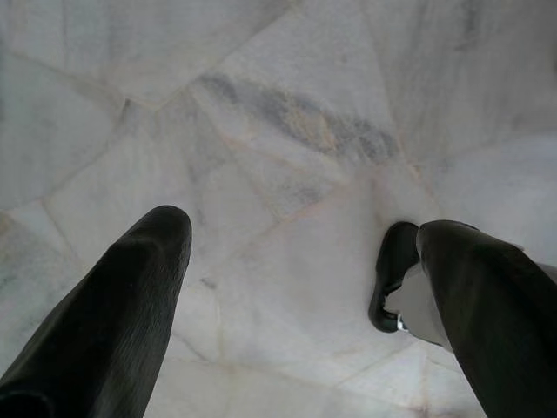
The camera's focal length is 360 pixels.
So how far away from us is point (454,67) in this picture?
59.0 cm from the camera.

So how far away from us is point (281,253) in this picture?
65.2 cm from the camera.

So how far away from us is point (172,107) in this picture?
66.5 cm from the camera.

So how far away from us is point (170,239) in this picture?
8.6 cm from the camera.

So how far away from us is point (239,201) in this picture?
65.7 cm from the camera.

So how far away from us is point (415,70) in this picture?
59.8 cm from the camera.

